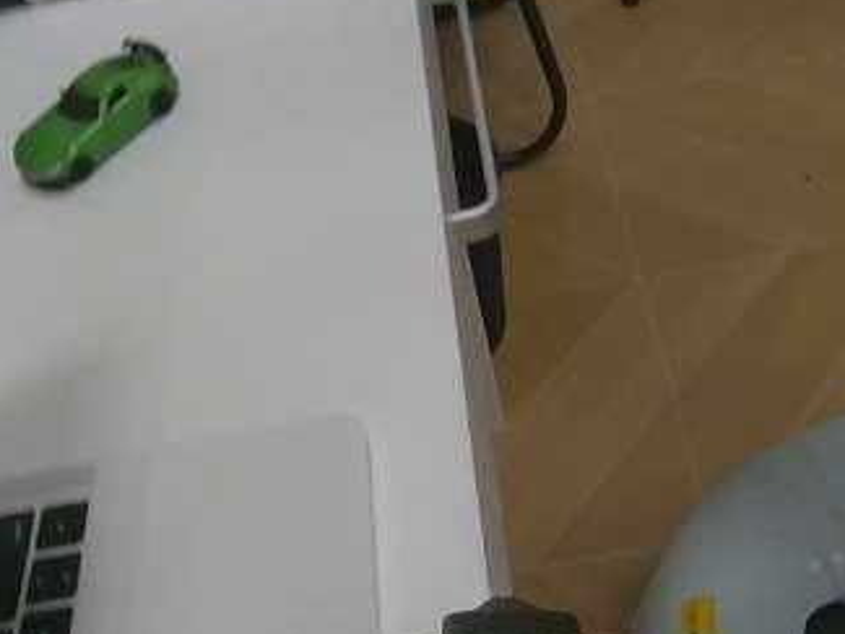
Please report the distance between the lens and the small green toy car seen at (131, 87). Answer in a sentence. Seen from the camera, the small green toy car seen at (131, 87) lies at a depth of 45.2 cm.
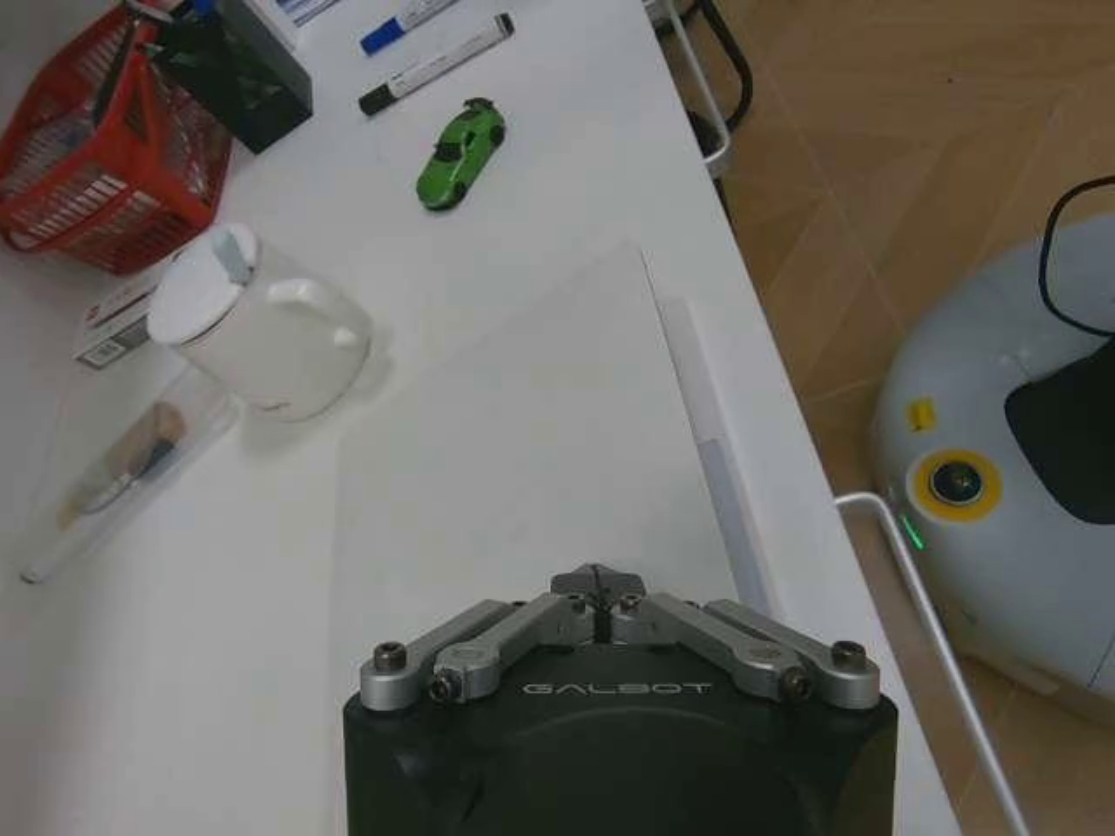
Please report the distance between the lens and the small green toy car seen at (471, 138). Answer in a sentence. Seen from the camera, the small green toy car seen at (471, 138) lies at a depth of 46.1 cm.
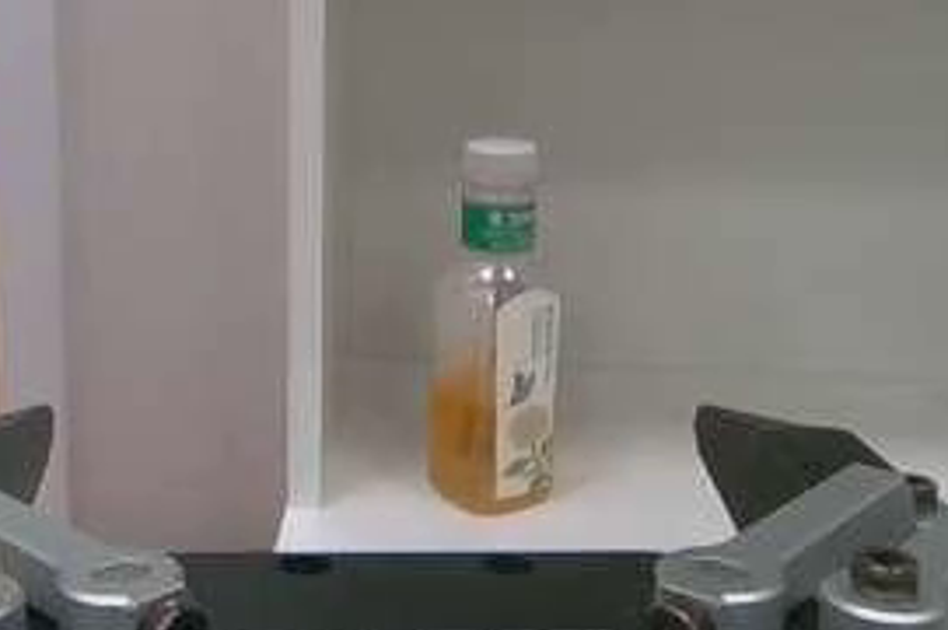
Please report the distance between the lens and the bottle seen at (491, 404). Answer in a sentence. Seen from the camera, the bottle seen at (491, 404) lies at a depth of 74.4 cm.
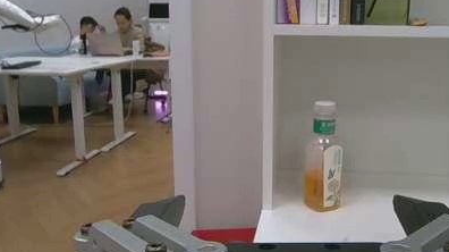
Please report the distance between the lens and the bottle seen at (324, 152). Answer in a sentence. Seen from the camera, the bottle seen at (324, 152) lies at a depth of 81.1 cm.
